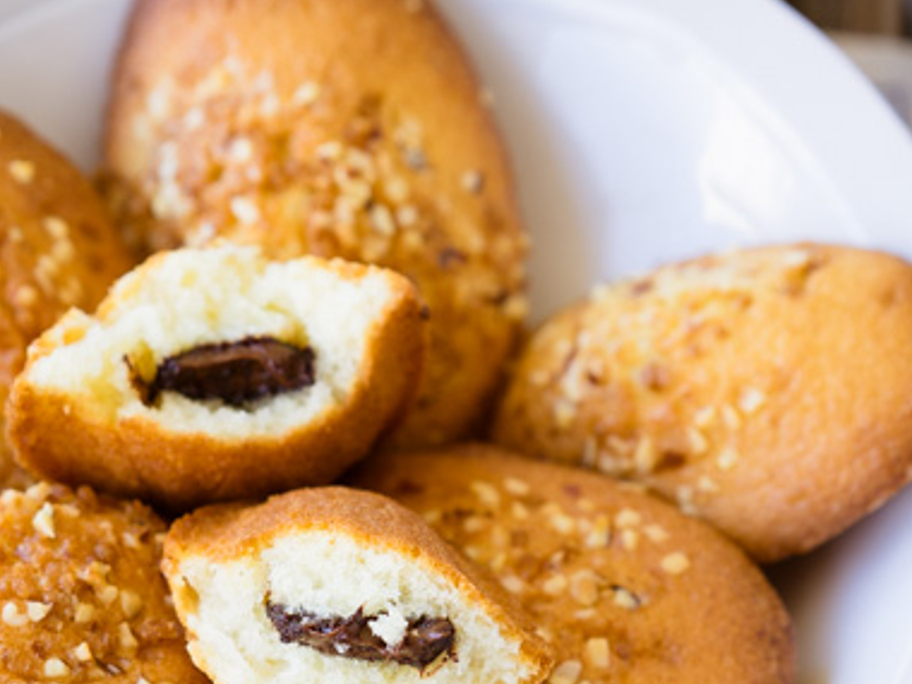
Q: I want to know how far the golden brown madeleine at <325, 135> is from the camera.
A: Approximately 34.4 centimetres.
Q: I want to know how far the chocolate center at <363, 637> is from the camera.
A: Approximately 29.6 centimetres.
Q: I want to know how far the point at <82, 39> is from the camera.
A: Approximately 35.8 centimetres.
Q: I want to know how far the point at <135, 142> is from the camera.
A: Approximately 35.0 centimetres.
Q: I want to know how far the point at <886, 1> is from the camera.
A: Approximately 43.9 centimetres.
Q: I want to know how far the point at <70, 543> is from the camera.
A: Approximately 31.0 centimetres.
